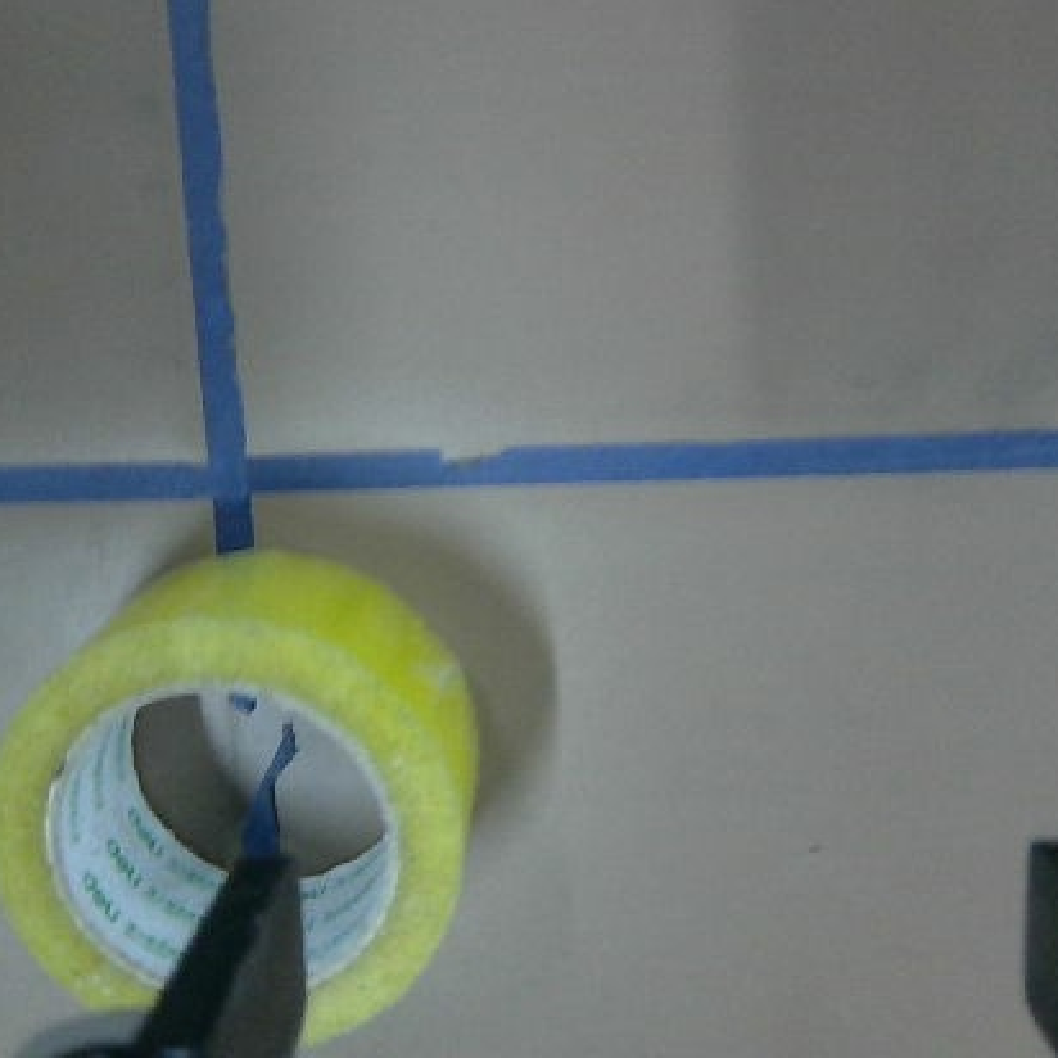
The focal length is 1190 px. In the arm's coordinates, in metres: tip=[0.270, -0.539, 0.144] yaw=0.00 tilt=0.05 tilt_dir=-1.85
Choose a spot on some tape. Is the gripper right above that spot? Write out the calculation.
Tape: at (104, 889)
Where the gripper would land: (625, 583)
Offset right in the picture ≈ -0.129 m
Offset up in the picture ≈ -0.067 m
Picture right, in the arm's axes = (cos(yaw), sin(yaw)) = (cos(0.00), sin(0.00)) = (1.000, 0.000)
Picture up, in the arm's axes = (-sin(yaw), cos(yaw)) = (0.000, 1.000)
Move = offset right * picture right + offset up * picture up = -0.129 * (1.000, 0.000) + (-0.067) * (0.000, 1.000) = (-0.129, -0.067) m
Goal = tip + move = (0.270, -0.539) + (-0.129, -0.067) = (0.141, -0.606) m
Distance to move = sqrt((-0.129)^2 + (-0.067)^2) = 0.145 m
Lined up (within 0.02 m)? 0.145 >= 0.02, so no
